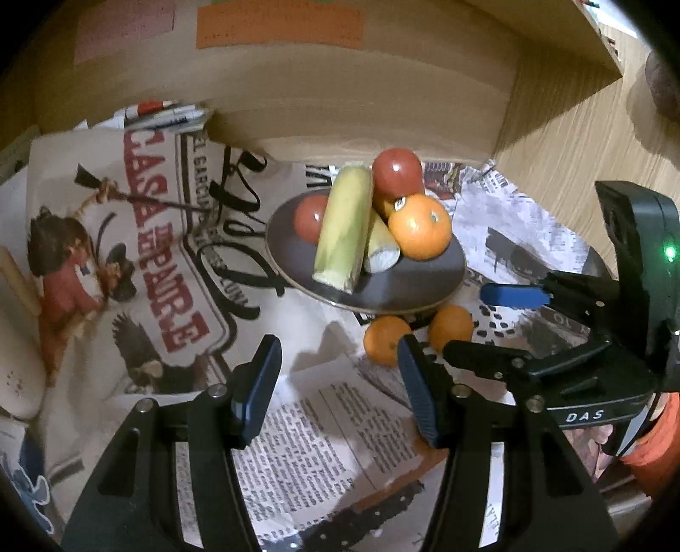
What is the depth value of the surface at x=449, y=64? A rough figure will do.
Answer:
28 centimeters
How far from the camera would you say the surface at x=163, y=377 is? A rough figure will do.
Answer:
14 centimeters
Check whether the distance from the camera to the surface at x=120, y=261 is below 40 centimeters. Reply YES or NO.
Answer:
YES
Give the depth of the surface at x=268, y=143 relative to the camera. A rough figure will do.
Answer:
31 centimeters
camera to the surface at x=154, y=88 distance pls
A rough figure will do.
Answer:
19 centimeters
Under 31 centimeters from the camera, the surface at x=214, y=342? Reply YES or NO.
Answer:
YES
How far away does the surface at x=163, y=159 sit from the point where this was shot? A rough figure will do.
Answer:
17 centimeters
